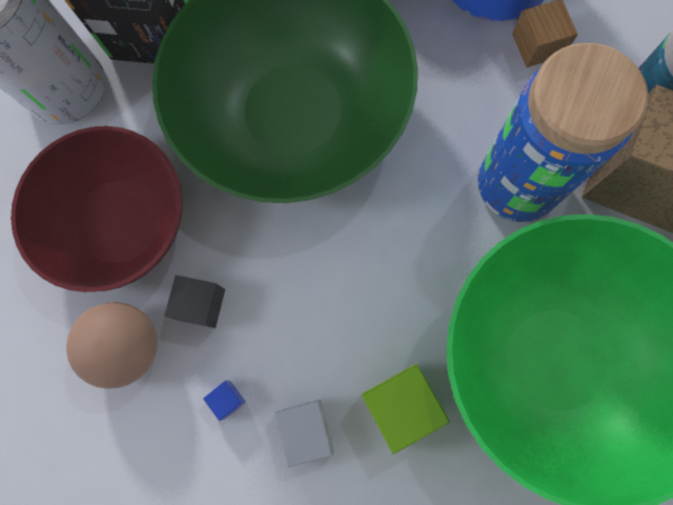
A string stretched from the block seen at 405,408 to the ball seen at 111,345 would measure 7.3 in.
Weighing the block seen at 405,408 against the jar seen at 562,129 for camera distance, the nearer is the jar.
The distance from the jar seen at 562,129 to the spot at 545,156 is 1.0 in.
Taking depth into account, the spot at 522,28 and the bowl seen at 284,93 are 7.2 in apart.
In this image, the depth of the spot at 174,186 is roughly 16.3 in.
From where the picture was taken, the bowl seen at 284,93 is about 17.8 in away.
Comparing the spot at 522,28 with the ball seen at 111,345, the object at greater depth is the spot at 522,28.
